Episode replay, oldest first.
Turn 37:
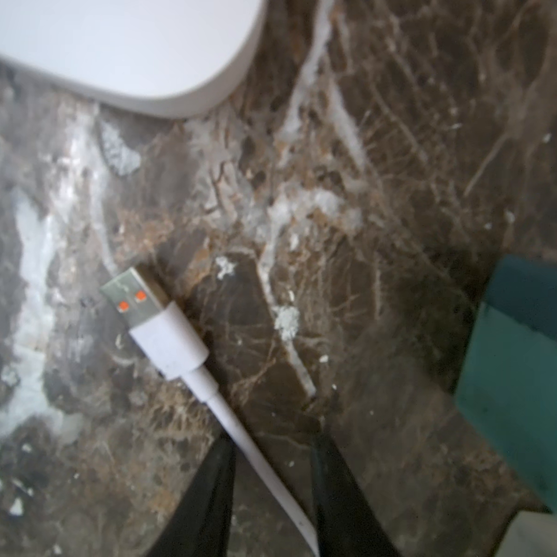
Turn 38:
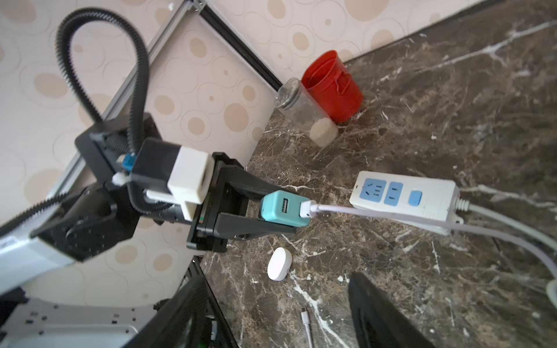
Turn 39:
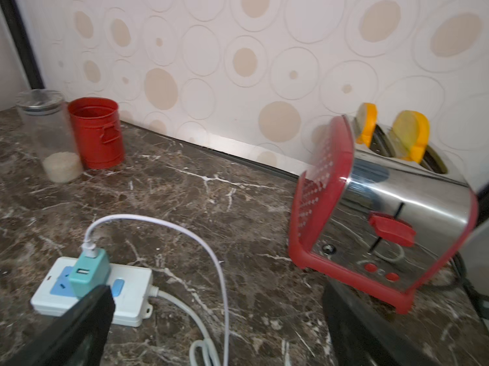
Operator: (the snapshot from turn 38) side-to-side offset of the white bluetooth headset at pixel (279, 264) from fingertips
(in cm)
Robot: 0.1 right
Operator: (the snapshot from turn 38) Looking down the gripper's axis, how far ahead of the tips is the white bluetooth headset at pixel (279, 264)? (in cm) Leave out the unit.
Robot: 20.6
